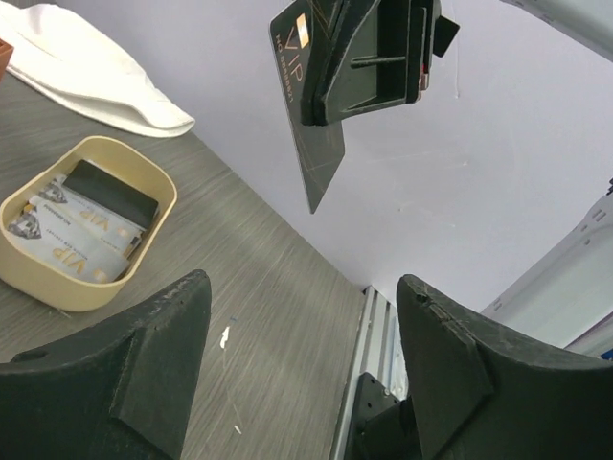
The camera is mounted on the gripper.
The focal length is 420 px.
Operator: Is point column 504, row 67 in excess of 200 mm from the lens? Yes or no?
Robot: yes
Operator: Is point column 215, row 437 in excess of 210 mm from the lens? Yes or no?
Robot: yes
Operator: Is point column 56, row 86 in excess of 1000 mm from the lens? Yes or no?
Robot: no
Operator: Is point column 282, row 121 in excess of 900 mm from the lens? Yes or no?
Robot: no
Operator: Is point column 47, row 325 in excess of 630 mm from the lens? Yes or no?
Robot: no
